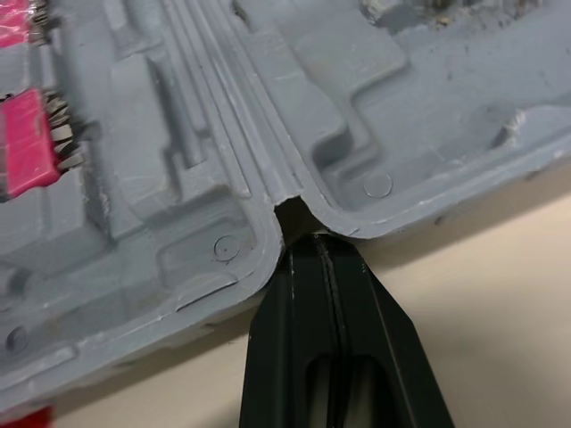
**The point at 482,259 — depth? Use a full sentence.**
The camera sees the point at 482,259 at a depth of 0.094 metres.

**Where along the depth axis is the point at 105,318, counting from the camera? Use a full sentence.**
Measured from the camera, the point at 105,318 is 0.100 metres away.

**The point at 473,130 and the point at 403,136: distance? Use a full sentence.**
From the point at 473,130 to the point at 403,136 it is 0.019 metres.

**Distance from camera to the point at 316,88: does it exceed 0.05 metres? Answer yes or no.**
yes

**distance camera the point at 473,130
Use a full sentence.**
The distance between the lens and the point at 473,130 is 0.097 metres.

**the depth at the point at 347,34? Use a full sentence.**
The point at 347,34 sits 0.114 metres from the camera.

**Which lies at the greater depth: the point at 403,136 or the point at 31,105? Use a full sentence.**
Comparing the point at 403,136 with the point at 31,105, the object at greater depth is the point at 31,105.

